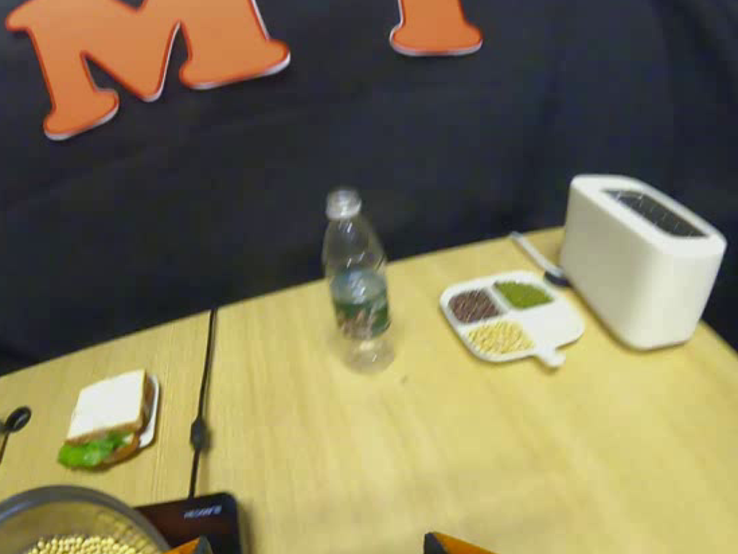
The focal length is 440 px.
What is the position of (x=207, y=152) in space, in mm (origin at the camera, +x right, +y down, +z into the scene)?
(-213, -205, 554)

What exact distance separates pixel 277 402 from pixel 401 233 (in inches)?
15.04

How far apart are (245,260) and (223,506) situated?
17.69 inches

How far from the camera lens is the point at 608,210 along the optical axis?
448 mm

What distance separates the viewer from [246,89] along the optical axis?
52.3 centimetres

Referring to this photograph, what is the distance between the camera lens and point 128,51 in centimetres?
43.8

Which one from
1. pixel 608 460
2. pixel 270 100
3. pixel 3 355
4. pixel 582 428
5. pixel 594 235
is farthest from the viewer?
pixel 3 355

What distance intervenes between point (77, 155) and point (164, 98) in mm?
152

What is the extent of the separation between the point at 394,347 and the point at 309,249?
252 millimetres

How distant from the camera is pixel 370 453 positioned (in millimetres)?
371

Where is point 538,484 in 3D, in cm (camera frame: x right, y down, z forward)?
(15.6, 19.4, 31.8)

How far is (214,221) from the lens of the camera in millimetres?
609

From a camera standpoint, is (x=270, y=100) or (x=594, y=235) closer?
(x=594, y=235)

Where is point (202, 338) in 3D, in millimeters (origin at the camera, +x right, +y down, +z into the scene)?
(-234, 93, 573)

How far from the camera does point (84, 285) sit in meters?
0.594

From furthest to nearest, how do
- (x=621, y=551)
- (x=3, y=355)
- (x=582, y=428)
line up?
(x=3, y=355) → (x=582, y=428) → (x=621, y=551)

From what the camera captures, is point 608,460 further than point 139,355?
No

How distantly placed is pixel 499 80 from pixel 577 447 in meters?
0.589

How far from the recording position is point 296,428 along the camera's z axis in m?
0.408

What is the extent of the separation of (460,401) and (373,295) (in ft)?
0.498

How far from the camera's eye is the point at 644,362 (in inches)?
17.11

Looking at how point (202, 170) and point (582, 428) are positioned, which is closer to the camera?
point (582, 428)

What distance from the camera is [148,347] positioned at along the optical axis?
1.862 ft
